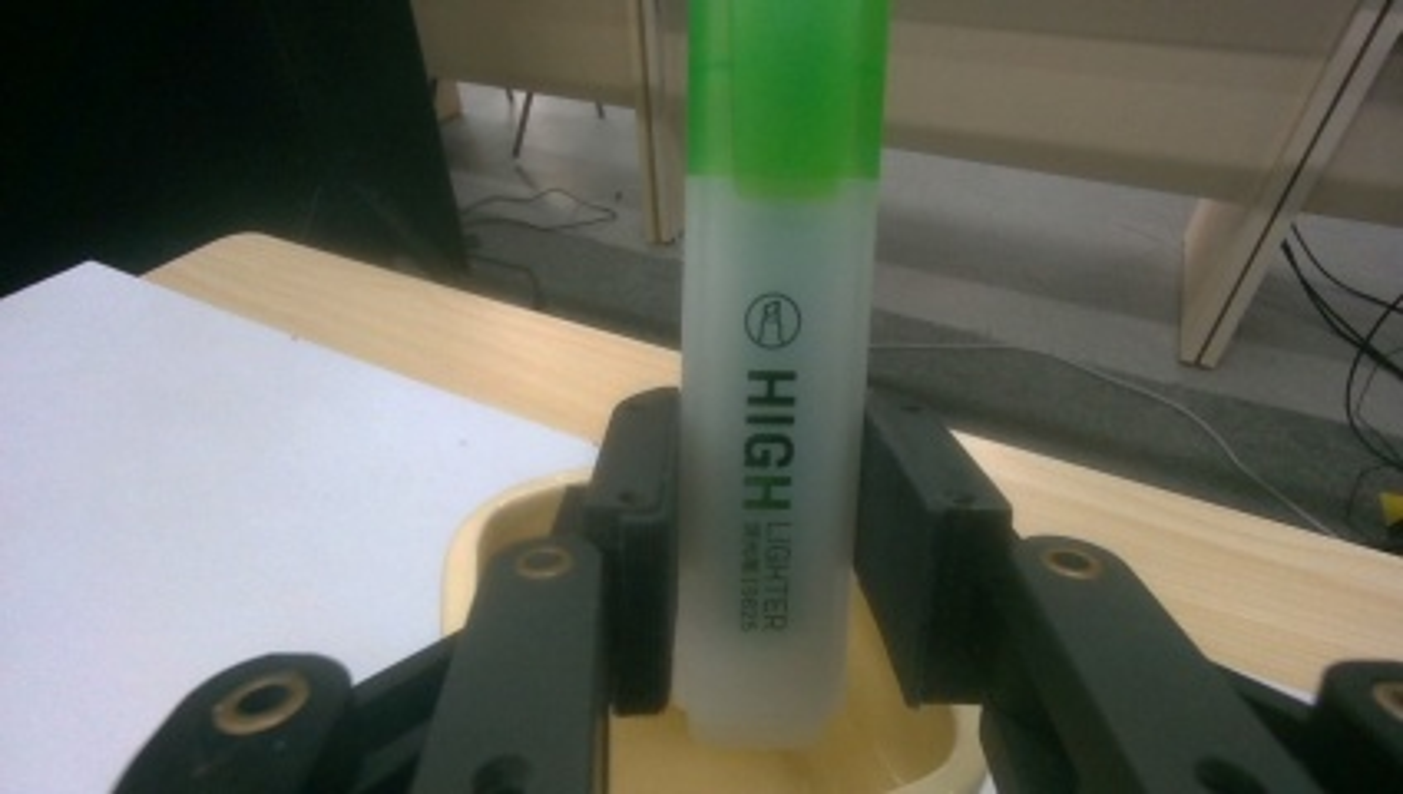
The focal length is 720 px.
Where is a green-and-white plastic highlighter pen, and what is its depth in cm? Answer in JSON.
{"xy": [785, 71], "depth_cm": 7.9}
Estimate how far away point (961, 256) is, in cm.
178.2
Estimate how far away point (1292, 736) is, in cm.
6.1
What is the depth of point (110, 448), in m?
0.325
